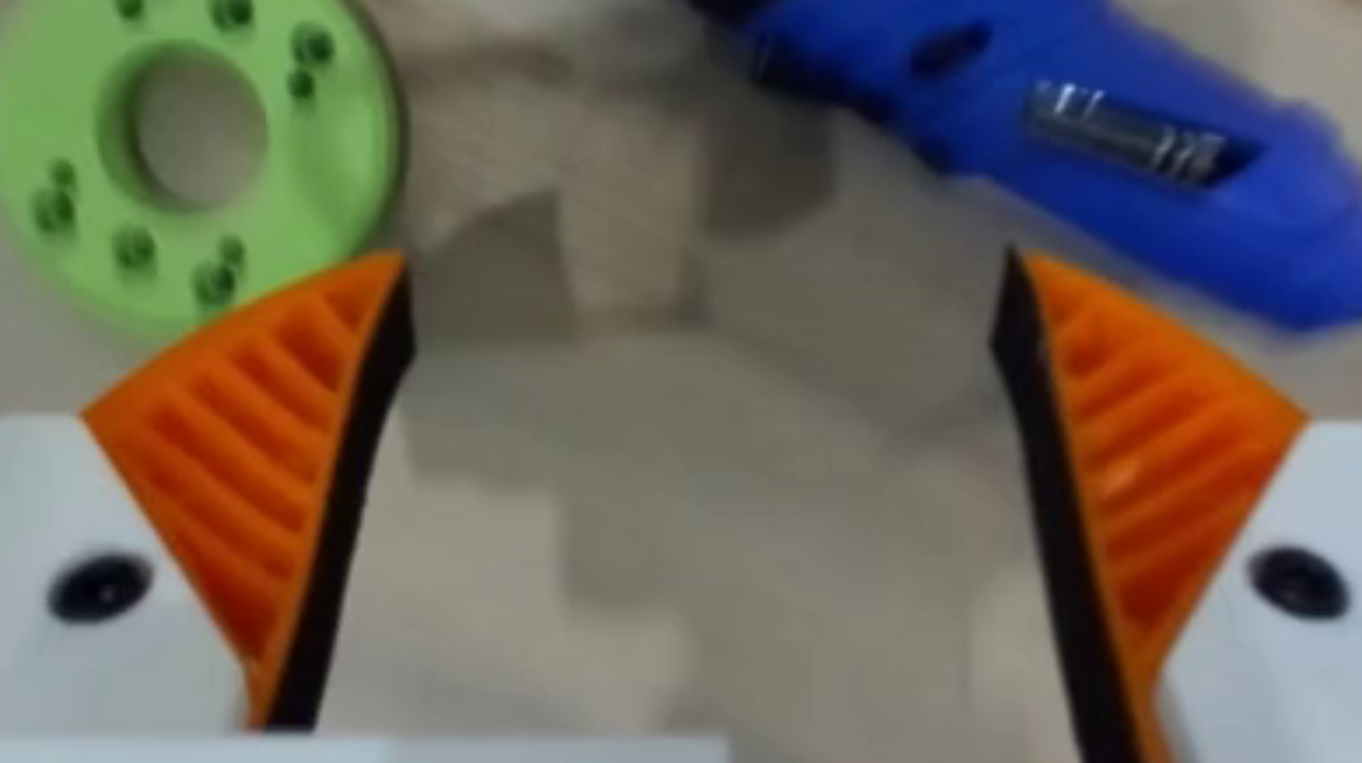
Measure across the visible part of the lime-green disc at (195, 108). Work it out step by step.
True size ≈ 8.8 cm
Edge pixels: (0, 198), (369, 29)
Size in pixels = √((369 - 0)² + (198 - 29)²) = 406 px
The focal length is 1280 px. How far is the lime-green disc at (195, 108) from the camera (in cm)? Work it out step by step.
Distance from the camera = focal length × true size / size in pixels = 1280 × 8.8 / 406 = 27.7 cm
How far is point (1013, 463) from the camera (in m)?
0.306
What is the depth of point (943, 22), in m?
0.255
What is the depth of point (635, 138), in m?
0.295
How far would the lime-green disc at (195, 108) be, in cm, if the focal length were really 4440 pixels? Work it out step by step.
Distance from the camera = focal length × true size / size in pixels = 4440 × 8.8 / 406 = 96.2 cm
